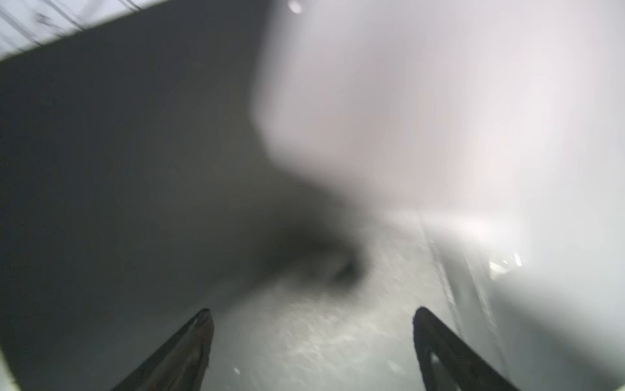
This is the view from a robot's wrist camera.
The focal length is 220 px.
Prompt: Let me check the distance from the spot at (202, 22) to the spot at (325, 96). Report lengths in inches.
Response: 2.9 inches

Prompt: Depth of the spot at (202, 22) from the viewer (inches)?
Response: 4.6 inches

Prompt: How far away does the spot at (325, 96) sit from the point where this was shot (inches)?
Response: 4.8 inches

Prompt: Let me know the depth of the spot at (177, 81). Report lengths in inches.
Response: 4.6 inches

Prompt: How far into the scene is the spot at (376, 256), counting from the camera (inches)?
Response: 4.9 inches

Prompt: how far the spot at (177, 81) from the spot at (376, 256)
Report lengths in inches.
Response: 5.5 inches

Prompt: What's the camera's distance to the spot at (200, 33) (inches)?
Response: 4.6 inches

